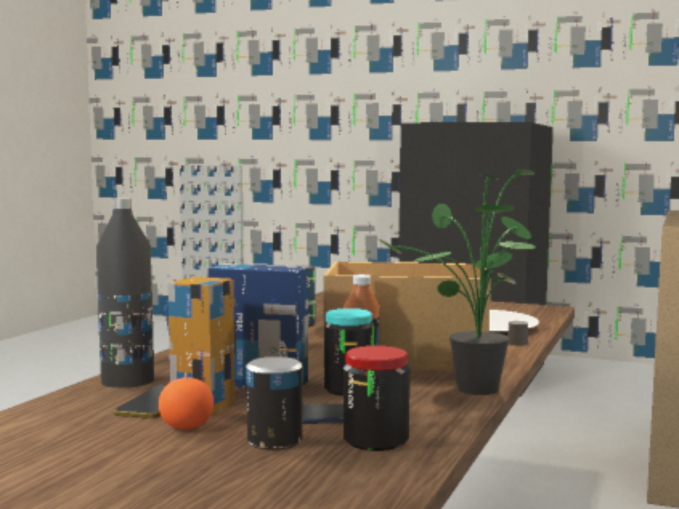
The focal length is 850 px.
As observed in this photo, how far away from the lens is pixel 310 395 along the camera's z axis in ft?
4.488

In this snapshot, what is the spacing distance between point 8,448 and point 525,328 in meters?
1.015

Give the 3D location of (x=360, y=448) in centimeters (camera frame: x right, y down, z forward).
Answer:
(2.8, 25.8, 111.8)

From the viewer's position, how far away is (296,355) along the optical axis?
1.383 meters

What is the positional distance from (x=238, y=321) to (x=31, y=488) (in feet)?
1.575

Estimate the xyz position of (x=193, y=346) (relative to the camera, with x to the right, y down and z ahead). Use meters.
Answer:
(-0.216, 0.136, 1.262)

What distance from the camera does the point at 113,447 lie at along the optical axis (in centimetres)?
113.2

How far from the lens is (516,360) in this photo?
5.250 ft

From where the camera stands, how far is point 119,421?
124.0 centimetres

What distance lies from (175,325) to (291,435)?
27.1 cm

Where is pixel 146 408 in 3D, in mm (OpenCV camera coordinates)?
(-288, 231, 1274)

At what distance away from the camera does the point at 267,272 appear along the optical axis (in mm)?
1379

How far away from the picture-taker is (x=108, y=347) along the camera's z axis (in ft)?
4.633

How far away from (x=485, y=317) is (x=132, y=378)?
61.9 centimetres

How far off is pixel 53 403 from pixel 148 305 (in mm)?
216

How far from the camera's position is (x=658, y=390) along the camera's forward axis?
233.7 cm

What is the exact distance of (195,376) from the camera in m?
1.266
